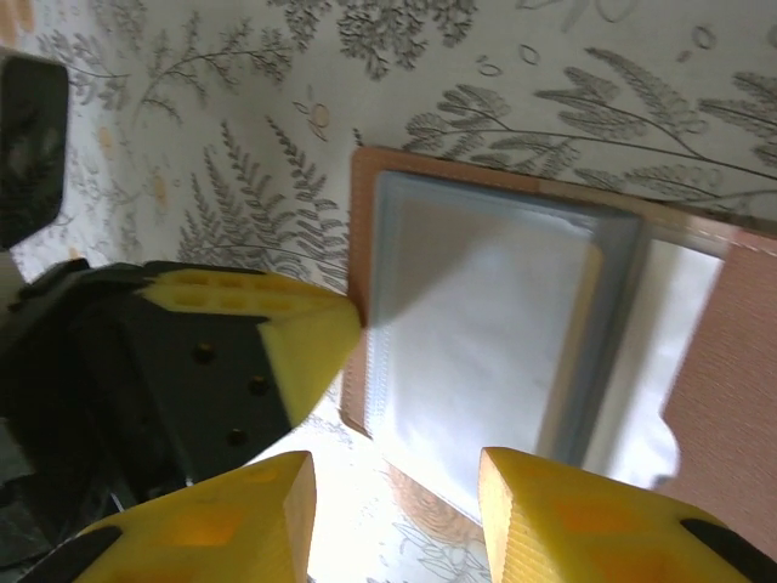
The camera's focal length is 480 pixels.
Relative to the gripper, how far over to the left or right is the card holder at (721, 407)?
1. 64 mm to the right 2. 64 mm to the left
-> 1
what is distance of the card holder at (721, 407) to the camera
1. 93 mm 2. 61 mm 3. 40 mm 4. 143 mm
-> 1
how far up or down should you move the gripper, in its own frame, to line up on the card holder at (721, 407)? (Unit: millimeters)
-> 11 mm up
